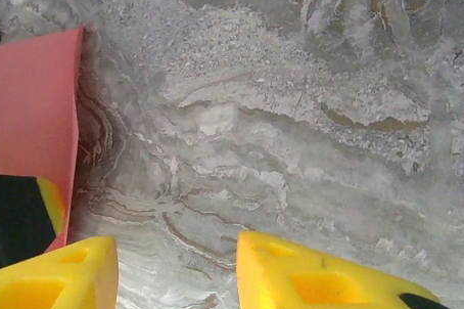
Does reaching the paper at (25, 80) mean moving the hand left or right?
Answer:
left
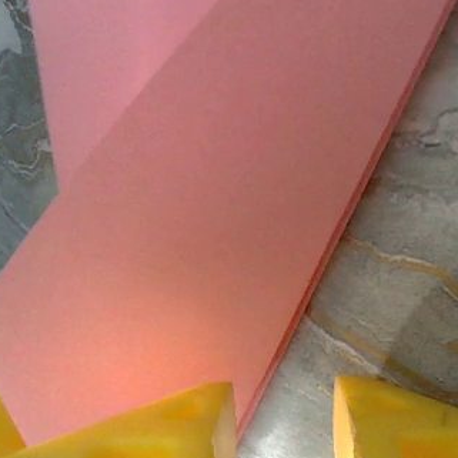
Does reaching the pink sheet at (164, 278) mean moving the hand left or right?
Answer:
left
